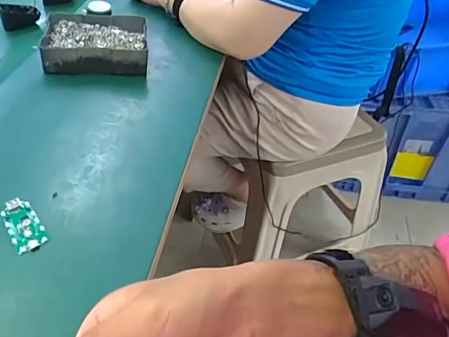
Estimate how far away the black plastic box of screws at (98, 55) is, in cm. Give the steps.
Edges: (39, 44), (148, 47)
Physical span: about 17.2 cm
Span in the image = sqrt((148 - 39)^2 + (47 - 44)^2) = 109 px
Focal length: about 430 px
Distance from the camera = focal length * physical span / span in the image = 430 * 17.2 / 109 = 67.9 cm
